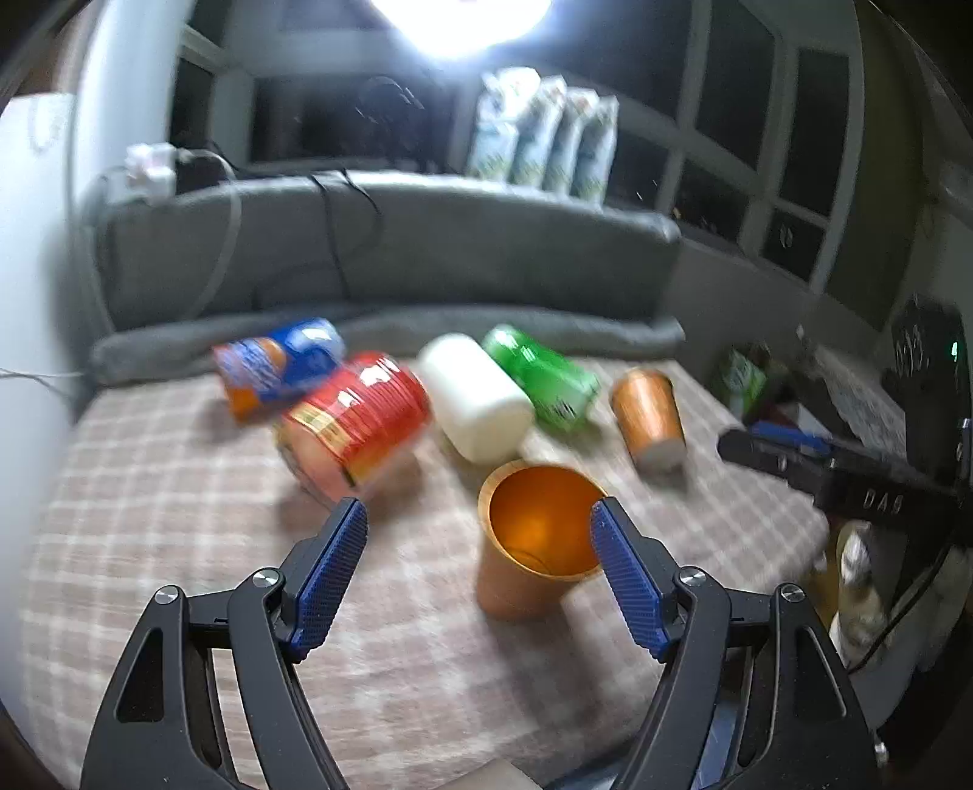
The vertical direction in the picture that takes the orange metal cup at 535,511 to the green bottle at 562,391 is up.
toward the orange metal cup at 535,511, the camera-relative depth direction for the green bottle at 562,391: closer
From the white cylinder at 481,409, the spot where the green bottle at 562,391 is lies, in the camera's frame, 7.5 centimeters right, 1.6 centimeters up and 6.4 centimeters forward.
